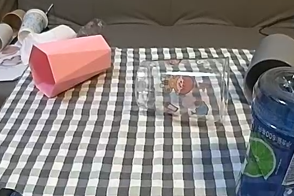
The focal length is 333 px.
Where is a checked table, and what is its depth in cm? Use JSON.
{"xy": [131, 188], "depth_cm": 28.1}
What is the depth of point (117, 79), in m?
0.44
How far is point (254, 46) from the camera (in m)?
1.06
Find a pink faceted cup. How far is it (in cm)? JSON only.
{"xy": [69, 64], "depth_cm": 38.9}
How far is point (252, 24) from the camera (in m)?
1.22
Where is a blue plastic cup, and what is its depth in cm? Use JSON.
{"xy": [290, 144], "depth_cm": 20.9}
